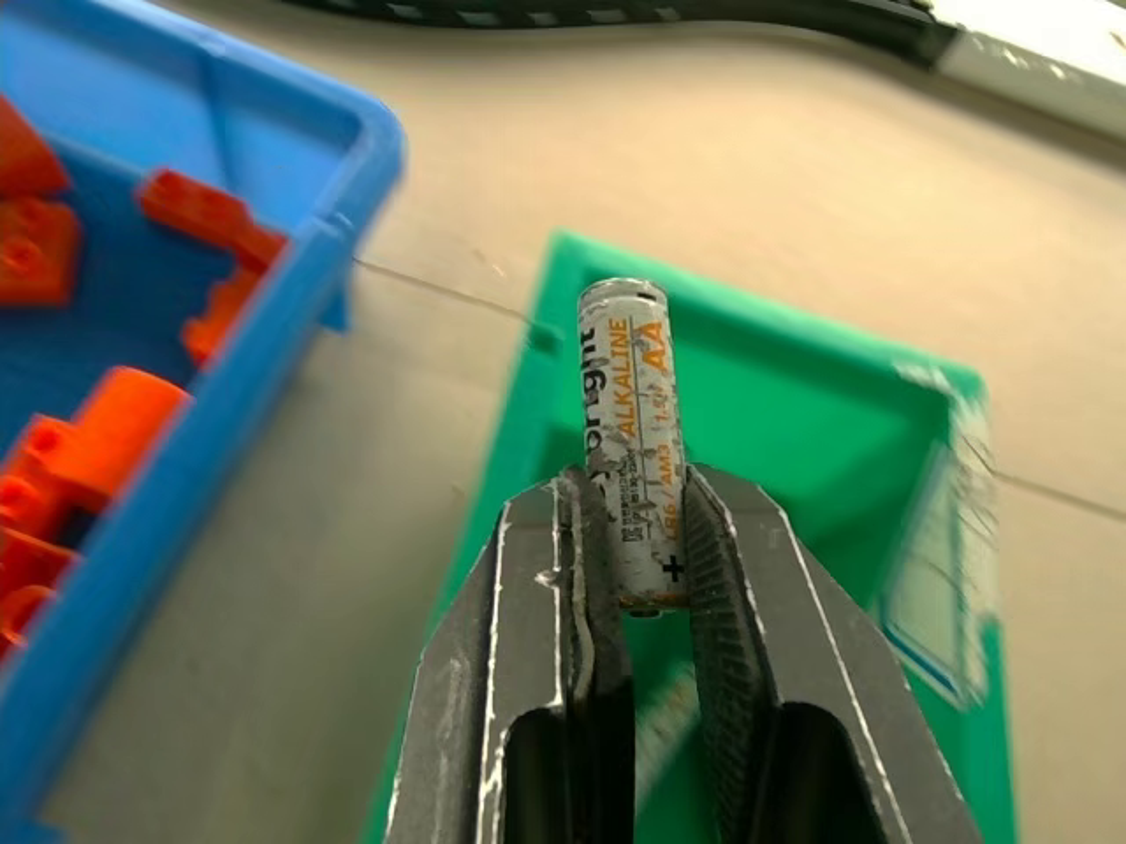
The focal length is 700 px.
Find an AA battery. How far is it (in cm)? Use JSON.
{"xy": [630, 431], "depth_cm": 9.5}
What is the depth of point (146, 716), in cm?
16.6
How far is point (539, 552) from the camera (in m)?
0.071
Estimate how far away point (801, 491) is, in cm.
20.8
